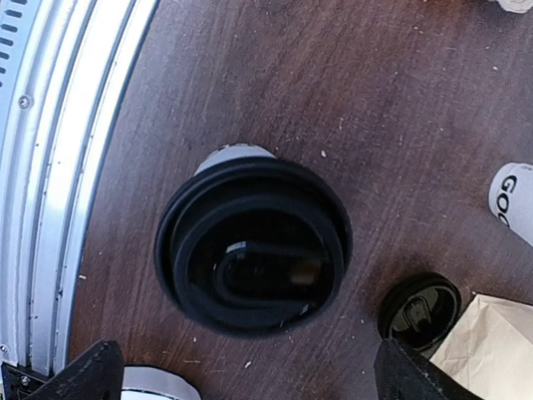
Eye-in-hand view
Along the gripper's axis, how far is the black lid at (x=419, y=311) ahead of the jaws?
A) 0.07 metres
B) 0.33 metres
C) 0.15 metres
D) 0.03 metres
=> C
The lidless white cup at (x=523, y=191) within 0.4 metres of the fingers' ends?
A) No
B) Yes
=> B
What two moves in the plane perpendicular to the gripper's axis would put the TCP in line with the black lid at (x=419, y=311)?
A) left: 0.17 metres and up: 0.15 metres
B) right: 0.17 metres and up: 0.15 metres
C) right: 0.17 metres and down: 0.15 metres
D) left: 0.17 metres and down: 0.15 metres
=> C
